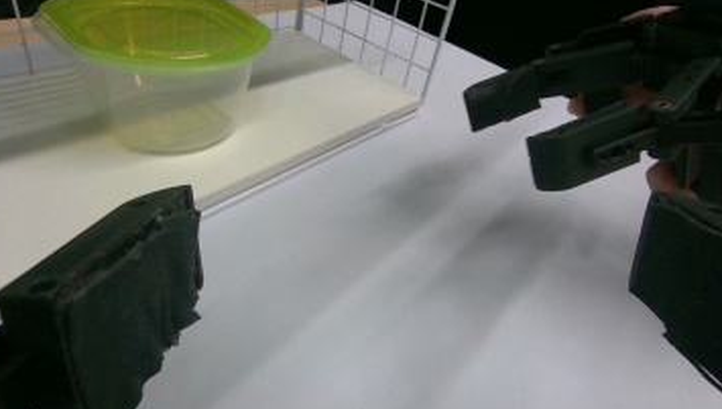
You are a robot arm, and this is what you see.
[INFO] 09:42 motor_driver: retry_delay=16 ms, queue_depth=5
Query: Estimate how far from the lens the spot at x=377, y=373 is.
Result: 0.189m
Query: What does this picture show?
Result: A clear plastic container with a green lid sits on a white board by a wire rack, with dark gripper fingers reaching in from the sides.
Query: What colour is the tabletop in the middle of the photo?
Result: White or pale grey
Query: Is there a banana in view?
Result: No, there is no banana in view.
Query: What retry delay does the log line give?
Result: 16 ms
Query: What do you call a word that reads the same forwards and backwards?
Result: A palindrome
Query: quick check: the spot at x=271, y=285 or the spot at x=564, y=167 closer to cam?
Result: The spot at x=564, y=167
